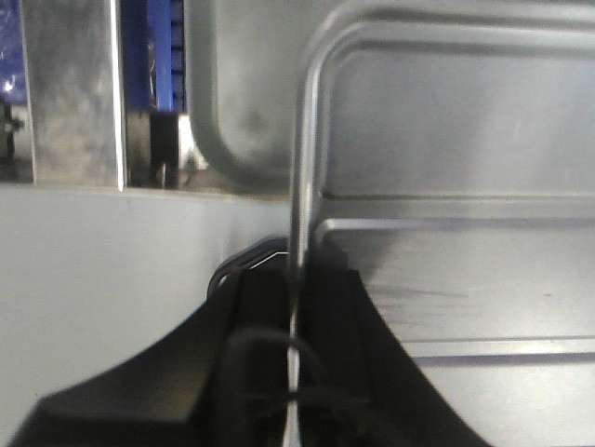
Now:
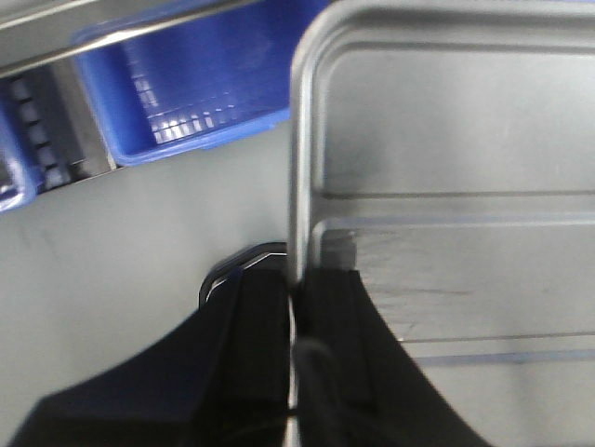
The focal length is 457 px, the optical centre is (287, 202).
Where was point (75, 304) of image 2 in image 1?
[85, 305]
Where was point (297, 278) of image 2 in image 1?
on the gripper
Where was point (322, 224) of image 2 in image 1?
moved
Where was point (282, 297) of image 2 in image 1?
on the gripper
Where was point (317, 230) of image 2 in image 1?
moved
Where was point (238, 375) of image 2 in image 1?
on the gripper
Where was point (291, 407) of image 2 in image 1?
on the gripper
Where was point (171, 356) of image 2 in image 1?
on the gripper
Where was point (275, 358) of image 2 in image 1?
on the gripper
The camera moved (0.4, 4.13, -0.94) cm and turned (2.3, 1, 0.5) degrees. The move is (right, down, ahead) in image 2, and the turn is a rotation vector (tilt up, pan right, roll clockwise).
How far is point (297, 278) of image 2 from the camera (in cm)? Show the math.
In image 1: it moves with the camera, so can't triangulate
Estimated depth ≈ 11.3 cm
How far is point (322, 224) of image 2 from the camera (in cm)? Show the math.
In image 1: it moved, so can't triangulate
Estimated depth ≈ 12.5 cm
